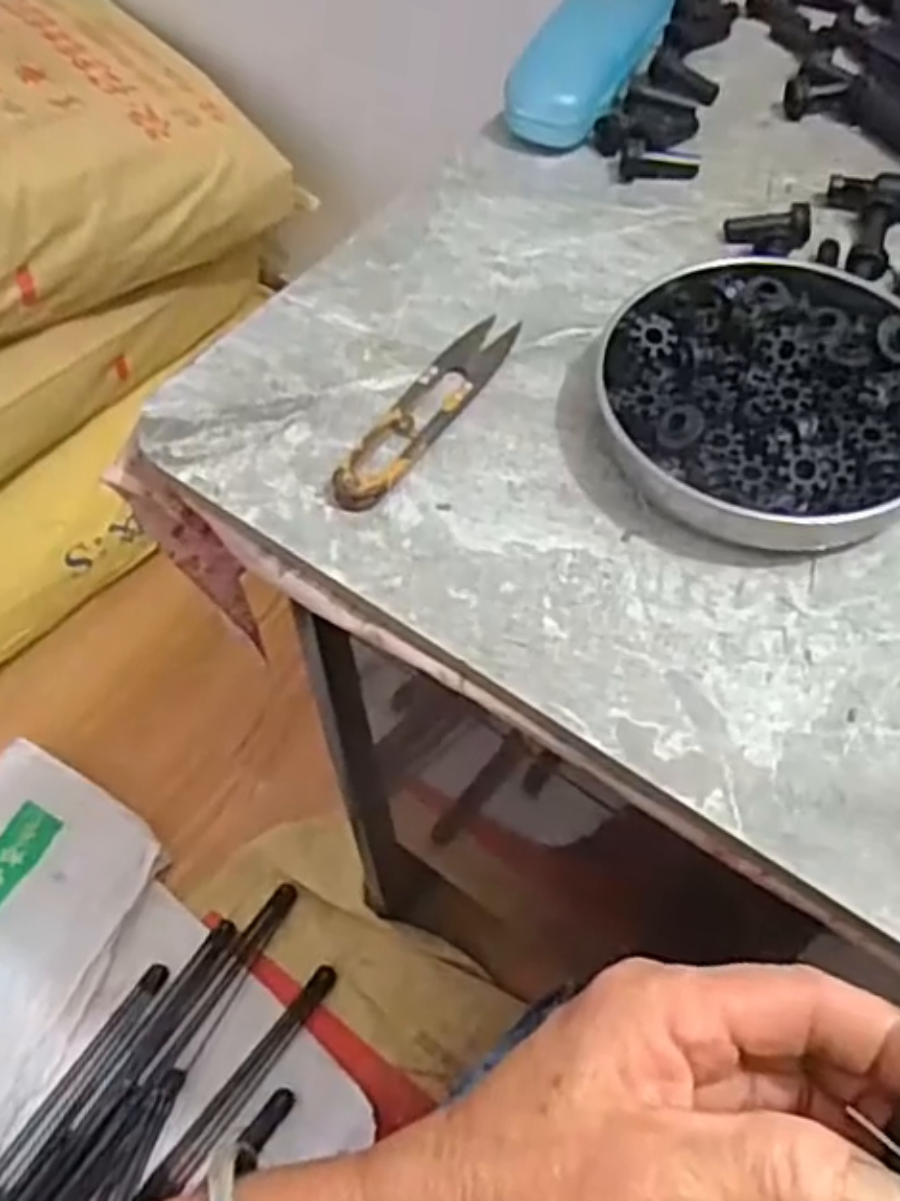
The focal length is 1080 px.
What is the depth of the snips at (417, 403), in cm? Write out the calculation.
Endpoints: (516, 322), (347, 510)
True size ≈ 10.3 cm
Size in the image = √((516 − 347)² + (510 − 322)²) = 253 px
Distance = focal length × true size / size in the image = 1080 × 10.3 / 253 = 44.0 cm
